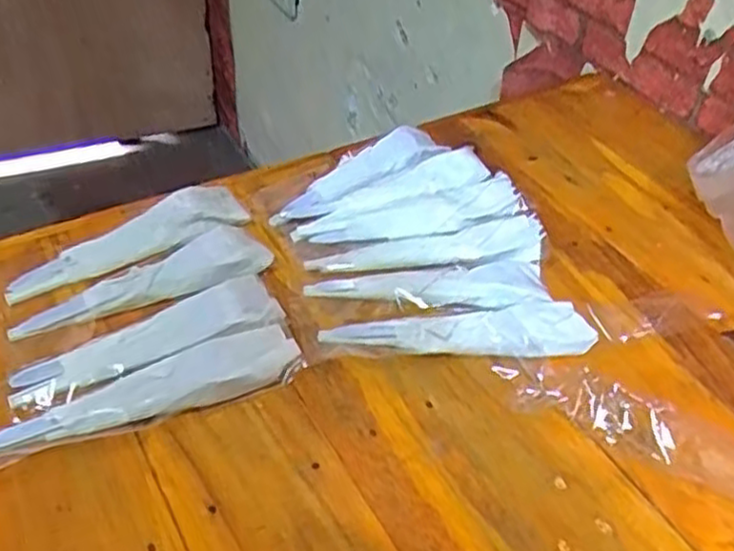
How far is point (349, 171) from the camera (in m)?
0.506
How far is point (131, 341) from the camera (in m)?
0.393
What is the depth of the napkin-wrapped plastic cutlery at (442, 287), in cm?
44.2
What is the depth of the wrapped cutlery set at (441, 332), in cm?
41.9
